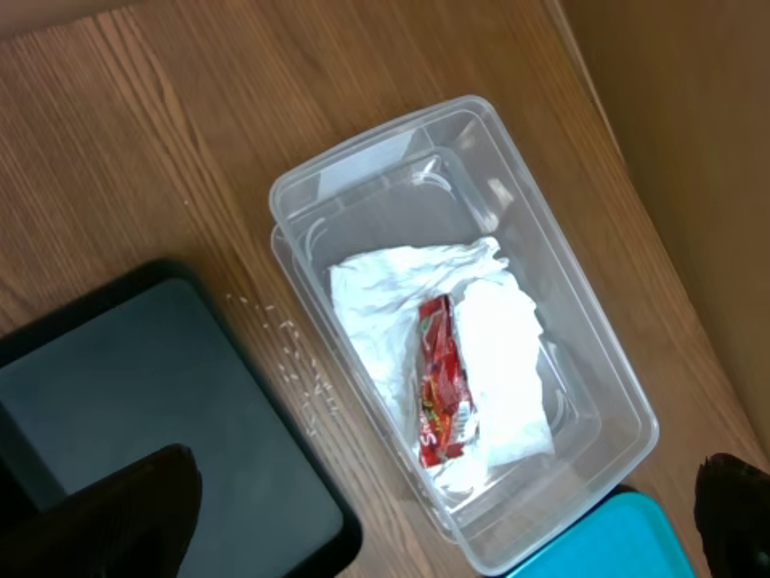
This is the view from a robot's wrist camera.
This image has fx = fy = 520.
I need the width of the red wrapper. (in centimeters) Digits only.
3.8
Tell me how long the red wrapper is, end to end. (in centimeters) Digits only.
12.9
